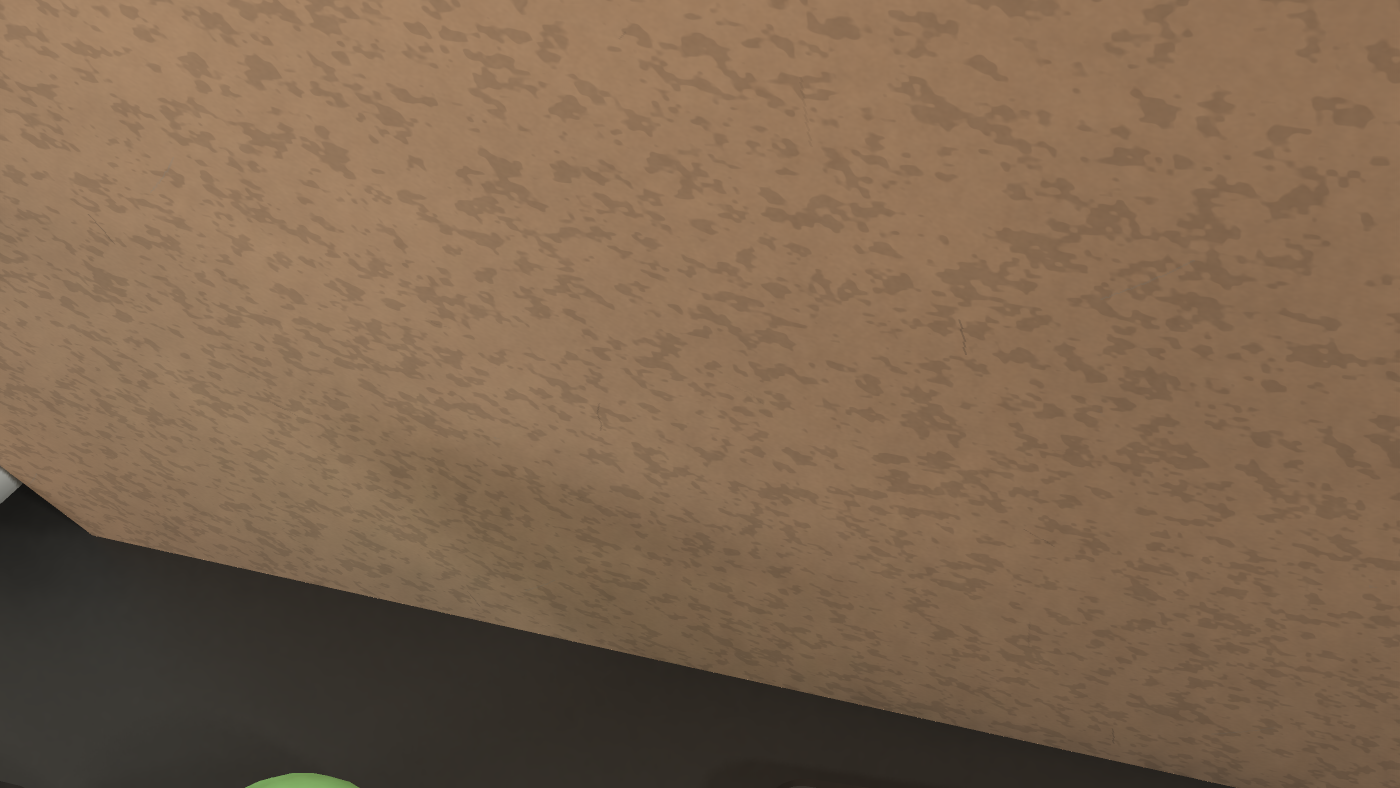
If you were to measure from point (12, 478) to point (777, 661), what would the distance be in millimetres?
187

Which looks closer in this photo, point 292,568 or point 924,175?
point 924,175

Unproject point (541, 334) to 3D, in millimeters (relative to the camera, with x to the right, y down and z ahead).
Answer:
(-21, -8, 243)

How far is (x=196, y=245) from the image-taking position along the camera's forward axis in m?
0.255

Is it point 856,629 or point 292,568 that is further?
point 292,568

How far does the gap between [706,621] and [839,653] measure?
2.5 cm

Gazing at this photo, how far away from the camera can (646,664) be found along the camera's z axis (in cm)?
35.9

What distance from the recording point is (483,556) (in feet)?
1.106

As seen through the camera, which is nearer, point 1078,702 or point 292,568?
point 1078,702

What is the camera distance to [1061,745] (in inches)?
12.70

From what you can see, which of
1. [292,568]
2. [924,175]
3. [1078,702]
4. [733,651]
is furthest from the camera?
[292,568]

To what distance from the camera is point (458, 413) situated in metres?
0.278

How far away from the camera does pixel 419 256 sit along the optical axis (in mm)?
234

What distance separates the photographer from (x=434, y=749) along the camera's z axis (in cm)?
36.5

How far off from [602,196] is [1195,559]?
0.302 feet

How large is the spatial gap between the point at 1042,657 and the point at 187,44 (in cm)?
15.9

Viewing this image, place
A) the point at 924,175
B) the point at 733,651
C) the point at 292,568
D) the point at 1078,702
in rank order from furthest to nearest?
the point at 292,568
the point at 733,651
the point at 1078,702
the point at 924,175

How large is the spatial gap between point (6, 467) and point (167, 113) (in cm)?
19.8

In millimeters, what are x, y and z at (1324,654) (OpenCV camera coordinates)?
(85, 35, 250)

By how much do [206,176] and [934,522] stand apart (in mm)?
107

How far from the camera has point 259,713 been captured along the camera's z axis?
38.2 cm

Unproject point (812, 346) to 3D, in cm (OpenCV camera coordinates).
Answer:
(1.3, -0.6, 22.0)

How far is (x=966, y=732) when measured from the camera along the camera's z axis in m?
0.332
